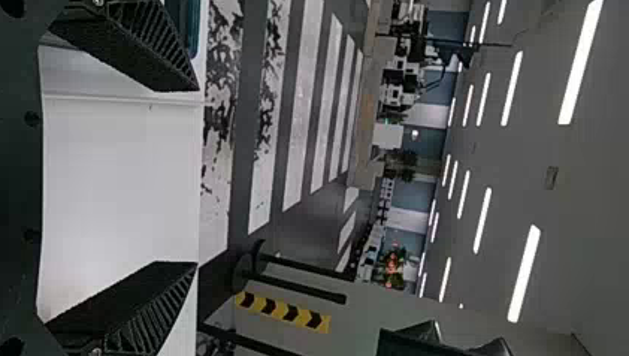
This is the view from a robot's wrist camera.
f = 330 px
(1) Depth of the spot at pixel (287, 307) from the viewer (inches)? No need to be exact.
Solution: Approximately 99 in.
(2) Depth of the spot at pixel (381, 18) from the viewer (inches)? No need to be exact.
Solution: Approximately 254 in.
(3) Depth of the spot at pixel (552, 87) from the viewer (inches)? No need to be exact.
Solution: Approximately 155 in.
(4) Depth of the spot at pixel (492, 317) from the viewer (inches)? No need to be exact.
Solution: Approximately 109 in.
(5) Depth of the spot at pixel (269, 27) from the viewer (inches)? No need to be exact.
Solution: Approximately 96 in.
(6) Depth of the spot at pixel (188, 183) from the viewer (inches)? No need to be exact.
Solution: Approximately 25 in.
